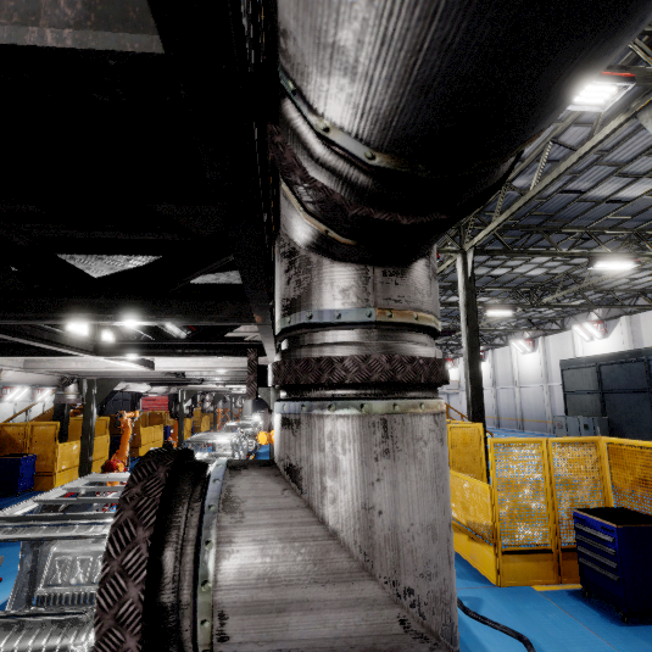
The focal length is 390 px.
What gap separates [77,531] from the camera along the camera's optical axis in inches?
129

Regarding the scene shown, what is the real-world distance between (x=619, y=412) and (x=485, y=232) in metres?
8.27

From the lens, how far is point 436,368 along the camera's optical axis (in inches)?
39.8

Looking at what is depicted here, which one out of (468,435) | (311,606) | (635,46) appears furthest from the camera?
(468,435)

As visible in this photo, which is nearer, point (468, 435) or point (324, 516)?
point (324, 516)

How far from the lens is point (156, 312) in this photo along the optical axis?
2511 mm

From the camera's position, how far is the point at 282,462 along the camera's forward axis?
102 centimetres

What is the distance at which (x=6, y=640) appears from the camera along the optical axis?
2.54 m

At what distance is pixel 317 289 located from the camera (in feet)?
3.33

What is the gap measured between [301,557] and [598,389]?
17.6m

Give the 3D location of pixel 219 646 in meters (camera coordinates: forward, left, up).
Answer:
(0.82, 0.23, -0.70)

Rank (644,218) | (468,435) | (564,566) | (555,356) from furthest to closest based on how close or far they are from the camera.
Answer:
(555,356)
(644,218)
(468,435)
(564,566)

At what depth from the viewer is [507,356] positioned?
38072 mm

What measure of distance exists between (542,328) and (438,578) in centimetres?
3387

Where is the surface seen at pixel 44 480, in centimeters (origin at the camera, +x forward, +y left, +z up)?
(1261, 947, -522)

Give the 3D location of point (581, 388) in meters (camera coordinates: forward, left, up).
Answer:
(15.91, -10.25, -2.54)

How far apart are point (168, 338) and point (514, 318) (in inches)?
1209

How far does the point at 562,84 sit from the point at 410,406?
2.24 feet

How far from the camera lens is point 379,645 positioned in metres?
0.87

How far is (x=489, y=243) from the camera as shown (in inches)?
633

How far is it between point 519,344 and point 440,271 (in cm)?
2269

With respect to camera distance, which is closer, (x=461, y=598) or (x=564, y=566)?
(x=461, y=598)
